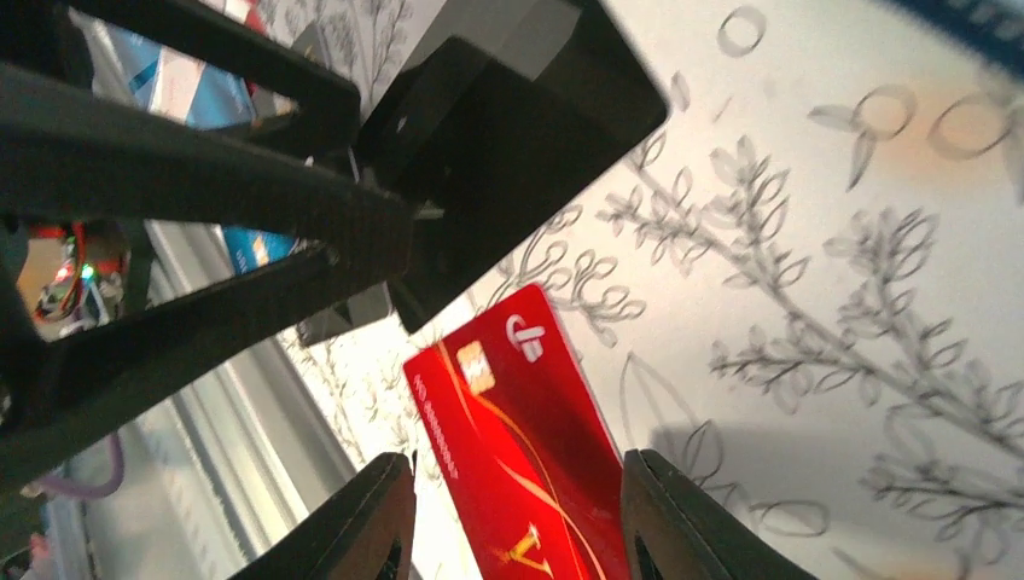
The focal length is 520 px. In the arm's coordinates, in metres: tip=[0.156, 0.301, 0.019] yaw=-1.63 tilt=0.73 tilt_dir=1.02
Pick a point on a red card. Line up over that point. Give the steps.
Red card: at (528, 456)
Where the gripper would land: (567, 453)
Error right in the picture ≈ -0.011 m
Error up in the picture ≈ -0.004 m
Picture right, in the arm's axes = (cos(yaw), sin(yaw)) = (cos(-1.63), sin(-1.63)) = (-0.059, -0.998)
Picture up, in the arm's axes = (-sin(yaw), cos(yaw)) = (0.998, -0.059)
Move = error right * picture right + error up * picture up = -0.011 * (-0.059, -0.998) + (-0.004) * (0.998, -0.059) = (-0.003, 0.011) m
New position = tip + move = (0.156, 0.301) + (-0.003, 0.011) = (0.153, 0.312) m
Distance to move = sqrt((-0.003)^2 + 0.011^2) = 0.011 m
Lined up before moving (within 0.02 m)? 0.011 < 0.02, so yes
